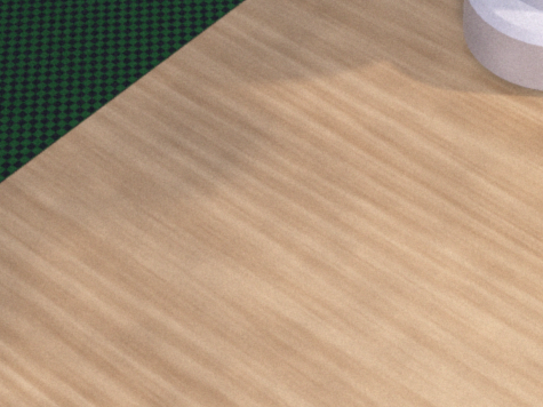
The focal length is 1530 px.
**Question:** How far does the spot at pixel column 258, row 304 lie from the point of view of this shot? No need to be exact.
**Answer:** 0.64 m

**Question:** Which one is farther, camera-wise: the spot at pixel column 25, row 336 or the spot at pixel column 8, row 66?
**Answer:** the spot at pixel column 8, row 66

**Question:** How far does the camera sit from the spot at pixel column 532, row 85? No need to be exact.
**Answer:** 0.71 m

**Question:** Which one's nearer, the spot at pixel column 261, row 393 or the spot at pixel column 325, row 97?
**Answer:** the spot at pixel column 261, row 393

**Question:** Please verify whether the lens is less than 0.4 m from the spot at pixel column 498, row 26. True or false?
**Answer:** false

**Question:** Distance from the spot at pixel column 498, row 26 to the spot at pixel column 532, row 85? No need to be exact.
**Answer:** 0.03 m

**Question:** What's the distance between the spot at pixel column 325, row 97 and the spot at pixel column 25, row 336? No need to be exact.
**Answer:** 0.18 m

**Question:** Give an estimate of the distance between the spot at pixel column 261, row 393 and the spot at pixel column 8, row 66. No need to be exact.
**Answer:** 1.33 m

